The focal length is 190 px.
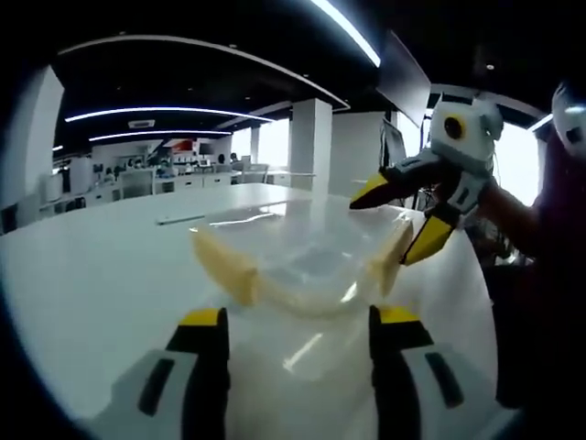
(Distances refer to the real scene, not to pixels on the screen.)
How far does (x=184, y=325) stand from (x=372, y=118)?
18.238 feet

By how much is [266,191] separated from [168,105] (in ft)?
16.36

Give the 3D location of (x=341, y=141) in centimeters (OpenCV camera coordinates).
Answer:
(126.8, -221.2, 500.0)

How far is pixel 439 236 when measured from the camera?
12.5 centimetres

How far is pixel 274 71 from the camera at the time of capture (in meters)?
2.98

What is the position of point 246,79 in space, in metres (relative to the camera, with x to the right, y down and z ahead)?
(-1.055, -2.984, 3.183)

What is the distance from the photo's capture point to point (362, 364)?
10.6 centimetres

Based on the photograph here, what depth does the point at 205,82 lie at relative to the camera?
3.02 m

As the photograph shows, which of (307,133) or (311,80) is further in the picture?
(307,133)

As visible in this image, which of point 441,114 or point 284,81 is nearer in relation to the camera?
point 441,114

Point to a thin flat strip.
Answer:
[178, 220]

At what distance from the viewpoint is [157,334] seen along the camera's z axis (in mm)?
109

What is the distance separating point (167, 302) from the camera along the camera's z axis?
149 millimetres

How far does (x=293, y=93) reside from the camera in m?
4.11

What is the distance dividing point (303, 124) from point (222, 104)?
7.740ft

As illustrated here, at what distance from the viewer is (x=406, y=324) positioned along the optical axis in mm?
76

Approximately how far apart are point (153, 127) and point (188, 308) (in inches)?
291.89

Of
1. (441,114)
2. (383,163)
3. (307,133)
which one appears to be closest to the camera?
(441,114)

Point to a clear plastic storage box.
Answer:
(308, 252)

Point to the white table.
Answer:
(101, 276)
